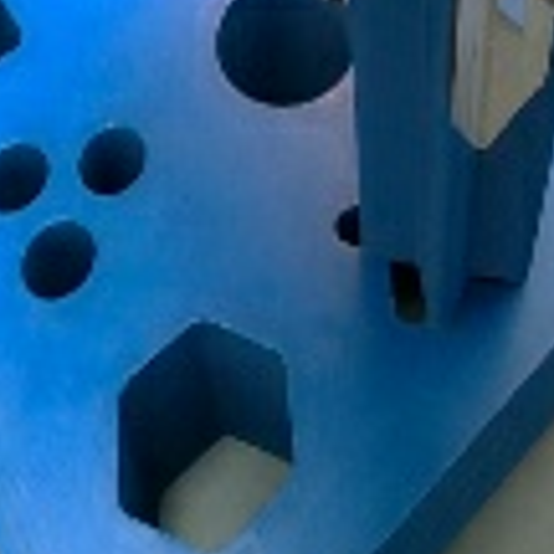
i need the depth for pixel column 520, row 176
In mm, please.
About 170 millimeters.

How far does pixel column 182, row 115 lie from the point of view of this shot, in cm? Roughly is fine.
That's 23 centimeters.

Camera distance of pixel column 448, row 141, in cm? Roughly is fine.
16 centimeters or so.

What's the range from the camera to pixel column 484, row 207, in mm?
I'd say 179 millimeters.

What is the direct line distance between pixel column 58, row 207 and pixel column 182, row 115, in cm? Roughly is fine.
approx 4 centimeters

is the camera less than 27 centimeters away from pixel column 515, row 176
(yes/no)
Yes

